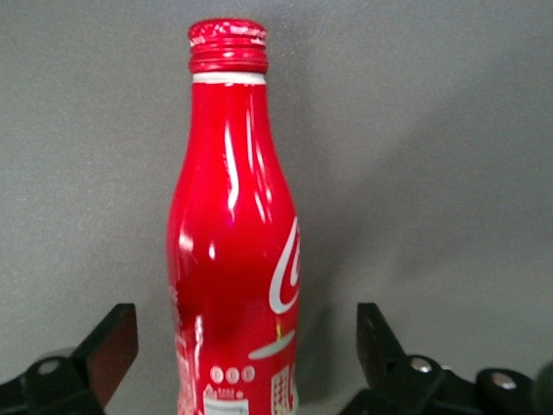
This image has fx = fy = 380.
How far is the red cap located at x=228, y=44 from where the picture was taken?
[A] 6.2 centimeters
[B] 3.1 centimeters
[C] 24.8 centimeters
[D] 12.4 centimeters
D
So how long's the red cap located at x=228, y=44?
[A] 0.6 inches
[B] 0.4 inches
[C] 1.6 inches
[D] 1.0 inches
D
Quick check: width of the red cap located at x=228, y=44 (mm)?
18 millimeters
